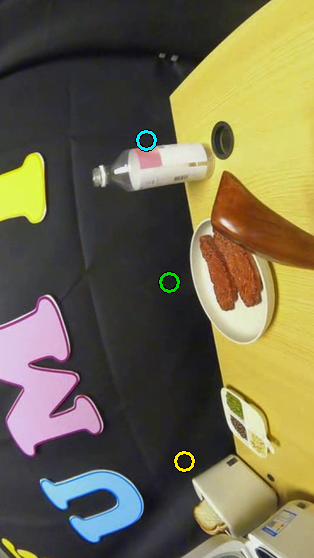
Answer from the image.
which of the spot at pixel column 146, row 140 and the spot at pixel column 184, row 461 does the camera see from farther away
spot at pixel column 184, row 461
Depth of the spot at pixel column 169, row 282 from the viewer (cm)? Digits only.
62.5
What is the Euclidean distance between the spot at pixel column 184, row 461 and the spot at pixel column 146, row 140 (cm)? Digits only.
86.1
